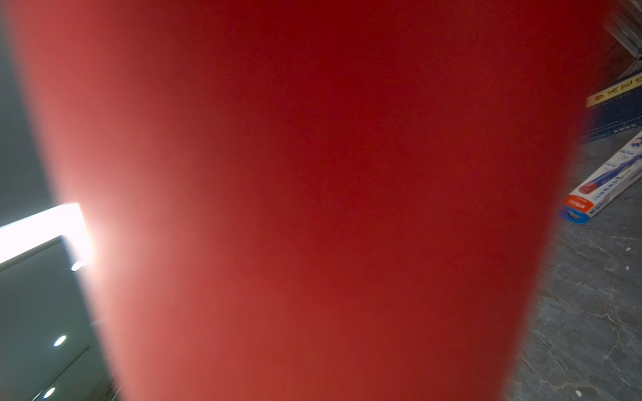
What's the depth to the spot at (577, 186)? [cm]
43.6 cm

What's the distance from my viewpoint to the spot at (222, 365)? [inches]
3.4 in

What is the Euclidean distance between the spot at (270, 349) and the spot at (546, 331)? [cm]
51.4 cm

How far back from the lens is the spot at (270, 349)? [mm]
84 mm

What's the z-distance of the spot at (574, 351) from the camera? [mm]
332 mm

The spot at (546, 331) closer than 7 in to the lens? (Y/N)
N

